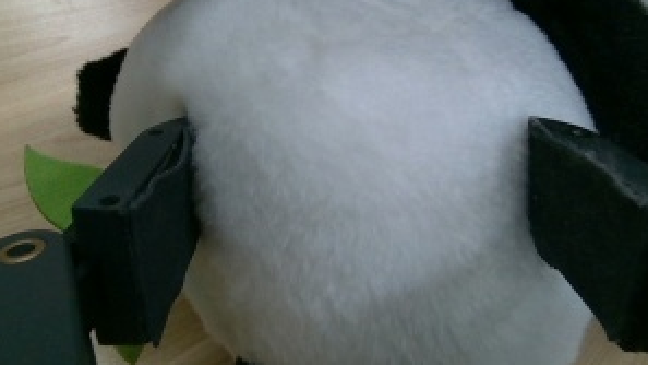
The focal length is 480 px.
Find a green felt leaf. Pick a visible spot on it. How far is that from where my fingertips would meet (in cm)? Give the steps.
Where the fingertips would meet: at (356, 150), depth: about 11.2 cm
Green felt leaf: at (57, 180), depth: about 17.9 cm
Forward = object depth - fingertip depth = 17.9 - 11.2 = 6.7 cm
Right of the fingertips: about -10.7 cm
Down from the fingertips: about 1.2 cm
Distance = sqrt(forward^2 + right^2 + down^2) = sqrt(6.7^2 + (-10.7)^2 + 1.2^2) = 12.7 cm
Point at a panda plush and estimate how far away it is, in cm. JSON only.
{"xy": [356, 62], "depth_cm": 8.5}
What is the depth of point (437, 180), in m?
0.08
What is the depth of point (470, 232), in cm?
8.0
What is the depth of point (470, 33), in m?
0.10
